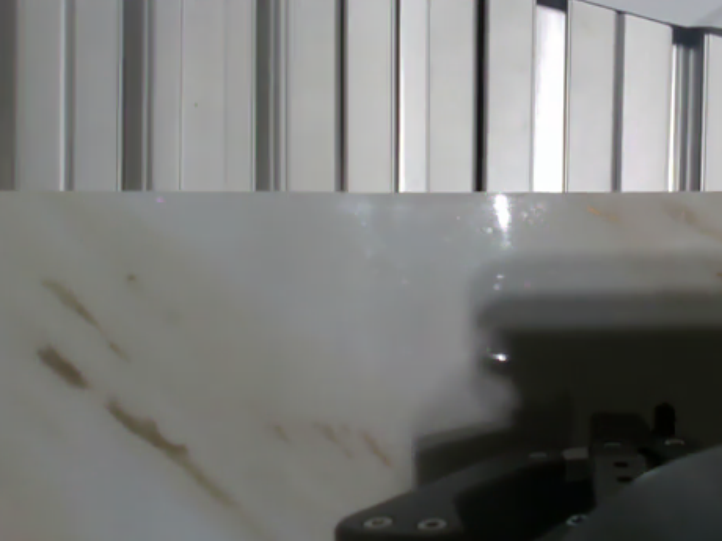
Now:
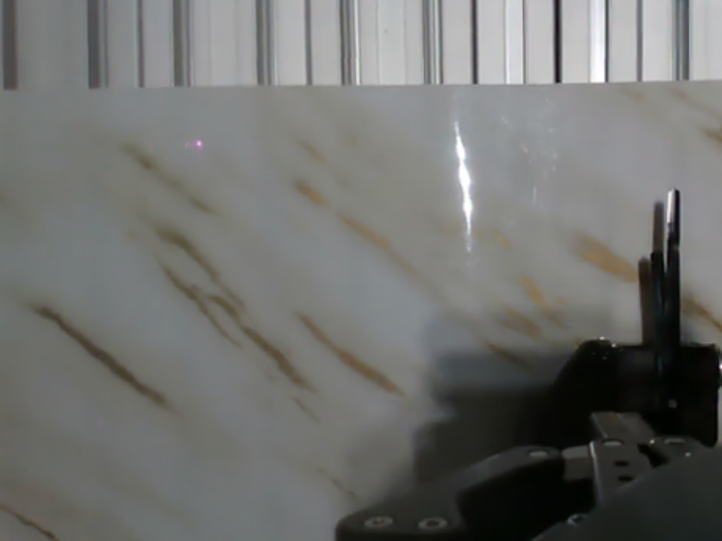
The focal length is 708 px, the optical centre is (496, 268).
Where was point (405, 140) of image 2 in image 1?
[225, 284]
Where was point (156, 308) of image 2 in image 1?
out of view
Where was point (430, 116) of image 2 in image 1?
[267, 245]
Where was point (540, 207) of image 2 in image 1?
[447, 397]
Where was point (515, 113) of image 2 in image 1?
[408, 241]
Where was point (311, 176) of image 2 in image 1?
[70, 342]
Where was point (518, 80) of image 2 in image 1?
[414, 186]
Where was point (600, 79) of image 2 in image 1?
[551, 184]
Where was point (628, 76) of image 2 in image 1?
[598, 179]
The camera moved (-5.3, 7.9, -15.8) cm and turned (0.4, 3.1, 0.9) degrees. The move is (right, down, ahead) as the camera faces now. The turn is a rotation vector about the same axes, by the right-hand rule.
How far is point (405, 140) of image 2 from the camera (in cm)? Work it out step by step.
In image 1: (225, 284)
Lens distortion: small
Without the rotation = (225, 284) rotated by (-0.4, -3.1, -0.9) degrees = (180, 294)
Disparity in x = 180 - 405 = -225 px
Pixels from centre = 180 - 496 = -316 px
Depth = (focal length × move right - pixels from centre × move ahead) / disparity = (708 × (-5.3) - (-316) × (-15.8)) / (-225) = (-3752.4 - 4992.8) / (-225) = -8745.2 / (-225) = 38.9 cm
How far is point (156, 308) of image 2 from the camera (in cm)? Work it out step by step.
In image 1: out of view, so can't triangulate
Estimated depth ≈ 38.5 cm
